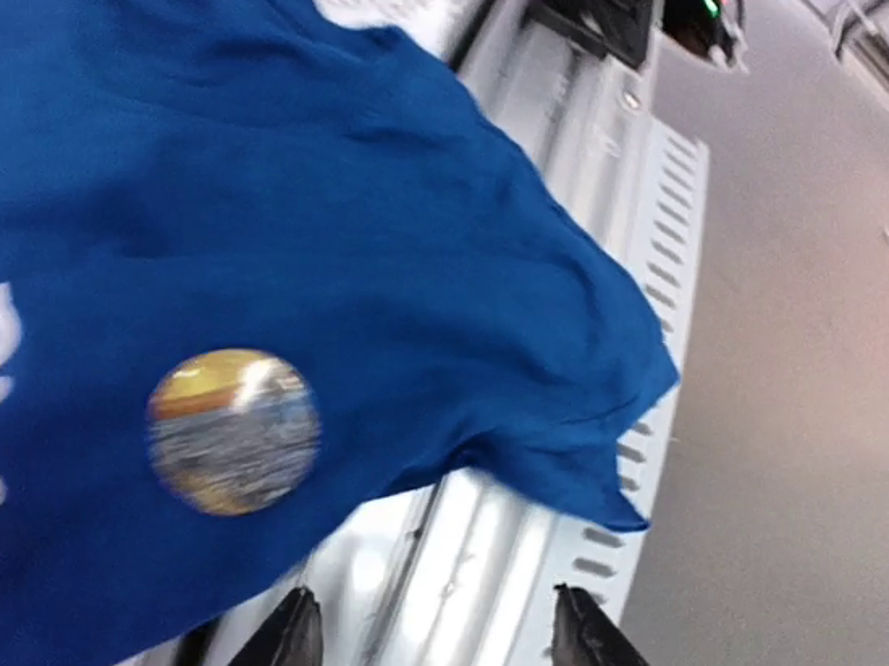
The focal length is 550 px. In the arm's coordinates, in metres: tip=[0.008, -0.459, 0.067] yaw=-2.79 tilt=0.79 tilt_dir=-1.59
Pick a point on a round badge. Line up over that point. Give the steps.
Round badge: at (235, 421)
Where the gripper would land: (365, 566)
Gap right in the image ~ -0.040 m
Gap up in the image ~ 0.040 m
Image right, in the arm's axes = (cos(yaw), sin(yaw)) = (cos(-2.79), sin(-2.79)) = (-0.939, -0.344)
Image up, in the arm's axes = (-sin(yaw), cos(yaw)) = (0.344, -0.939)
Move = gap right * image right + gap up * image up = -0.040 * (-0.939, -0.344) + 0.040 * (0.344, -0.939) = (0.051, -0.024) m
Goal = tip + move = (0.008, -0.459) + (0.051, -0.024) = (0.059, -0.483) m
Distance to move = sqrt(0.051**2 + (-0.024)**2) = 0.056 m
Lined up before moving (within 0.02 m)? 0.056 >= 0.02, so no
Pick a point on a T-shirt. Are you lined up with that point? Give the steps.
T-shirt: at (176, 167)
Where the gripper would land: (365, 566)
Gap right in the image ~ -0.067 m
Gap up in the image ~ 0.119 m
Image right, in the arm's axes = (cos(yaw), sin(yaw)) = (cos(-2.79), sin(-2.79)) = (-0.939, -0.344)
Image up, in the arm's axes = (-sin(yaw), cos(yaw)) = (0.344, -0.939)
Move = gap right * image right + gap up * image up = -0.067 * (-0.939, -0.344) + 0.119 * (0.344, -0.939) = (0.104, -0.089) m
Goal = tip + move = (0.008, -0.459) + (0.104, -0.089) = (0.112, -0.548) m
Distance to move = sqrt(0.104**2 + (-0.089)**2) = 0.137 m
Lined up (within 0.02 m)? 0.137 >= 0.02, so no
